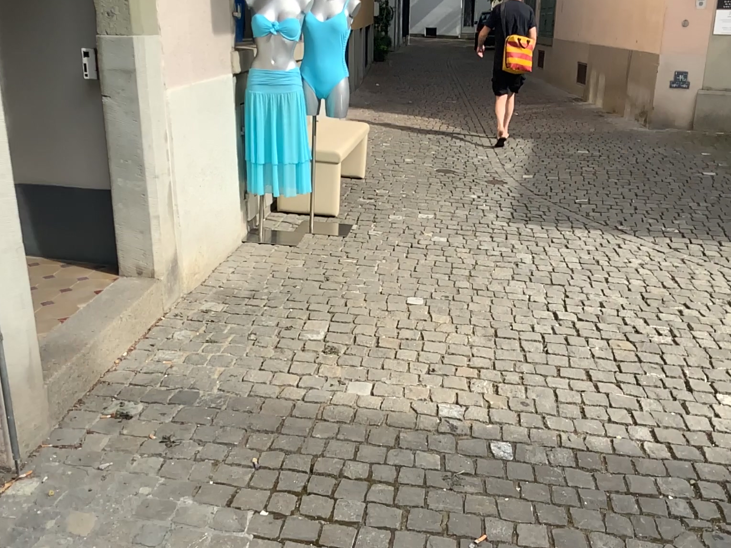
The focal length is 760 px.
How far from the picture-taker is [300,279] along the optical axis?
4161 mm

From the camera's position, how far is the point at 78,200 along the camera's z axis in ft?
12.2

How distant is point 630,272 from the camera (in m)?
4.61

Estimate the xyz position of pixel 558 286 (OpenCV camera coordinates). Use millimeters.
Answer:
(1094, 72, 4288)

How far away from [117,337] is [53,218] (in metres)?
1.00

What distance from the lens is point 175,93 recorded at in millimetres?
3598

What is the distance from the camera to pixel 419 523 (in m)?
2.26

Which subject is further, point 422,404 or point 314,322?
point 314,322

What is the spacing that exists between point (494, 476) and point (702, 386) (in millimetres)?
1218

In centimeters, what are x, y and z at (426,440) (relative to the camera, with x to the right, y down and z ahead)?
(21, 59, 269)

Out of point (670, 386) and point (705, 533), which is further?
point (670, 386)

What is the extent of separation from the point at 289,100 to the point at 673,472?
2979mm

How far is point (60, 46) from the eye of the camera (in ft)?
11.5

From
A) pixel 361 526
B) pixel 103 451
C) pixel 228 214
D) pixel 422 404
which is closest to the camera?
pixel 361 526

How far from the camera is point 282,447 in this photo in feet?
8.49

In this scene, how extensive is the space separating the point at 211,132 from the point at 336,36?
1.26 metres

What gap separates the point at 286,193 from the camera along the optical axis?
470cm

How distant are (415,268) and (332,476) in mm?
2165

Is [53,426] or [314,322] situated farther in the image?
[314,322]

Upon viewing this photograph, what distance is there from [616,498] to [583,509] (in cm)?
13

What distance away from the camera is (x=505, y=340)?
355 centimetres

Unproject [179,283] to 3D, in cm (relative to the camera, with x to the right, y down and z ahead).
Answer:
(-91, 4, 373)

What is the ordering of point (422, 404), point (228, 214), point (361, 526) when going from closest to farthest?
point (361, 526) → point (422, 404) → point (228, 214)
